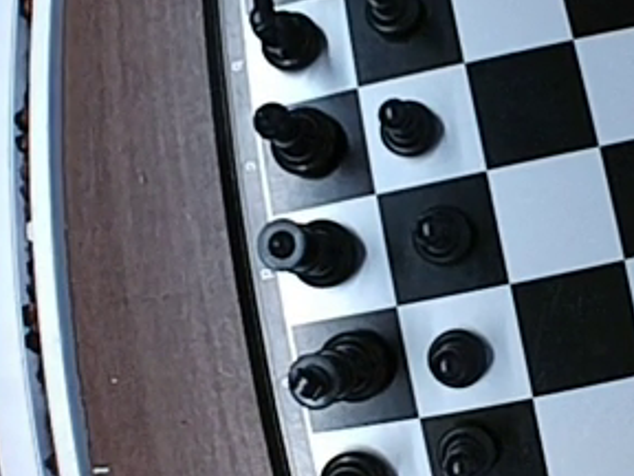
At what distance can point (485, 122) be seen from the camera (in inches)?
7.89

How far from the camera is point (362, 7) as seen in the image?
214 millimetres

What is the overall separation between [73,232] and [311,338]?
0.102 metres

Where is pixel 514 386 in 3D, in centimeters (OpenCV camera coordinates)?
(5.2, 4.0, 19.4)

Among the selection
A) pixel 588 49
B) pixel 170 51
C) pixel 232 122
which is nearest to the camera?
pixel 588 49

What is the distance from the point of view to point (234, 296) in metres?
0.238

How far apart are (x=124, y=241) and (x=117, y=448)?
0.233 feet

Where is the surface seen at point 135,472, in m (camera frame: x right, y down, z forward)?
(-0.065, 0.080, 0.247)

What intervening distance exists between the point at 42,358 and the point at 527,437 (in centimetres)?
17.6

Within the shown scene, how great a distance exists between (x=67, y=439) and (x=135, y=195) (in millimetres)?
90

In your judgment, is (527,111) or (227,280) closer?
(527,111)

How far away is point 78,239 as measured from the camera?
25.9 cm

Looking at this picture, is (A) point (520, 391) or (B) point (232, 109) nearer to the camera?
(A) point (520, 391)

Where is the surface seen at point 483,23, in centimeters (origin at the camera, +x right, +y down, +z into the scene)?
(4.6, -6.1, 20.2)

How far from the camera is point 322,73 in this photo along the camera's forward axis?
8.51 inches

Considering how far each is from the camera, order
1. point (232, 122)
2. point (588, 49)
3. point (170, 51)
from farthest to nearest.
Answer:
point (170, 51)
point (232, 122)
point (588, 49)

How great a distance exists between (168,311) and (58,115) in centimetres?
8.5

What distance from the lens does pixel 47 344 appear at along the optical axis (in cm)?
25.9

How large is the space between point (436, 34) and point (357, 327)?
8.6cm

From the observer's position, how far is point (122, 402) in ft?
0.820

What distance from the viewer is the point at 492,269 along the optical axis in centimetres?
19.8

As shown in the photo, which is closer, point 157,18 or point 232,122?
point 232,122

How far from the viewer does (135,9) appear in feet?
0.847
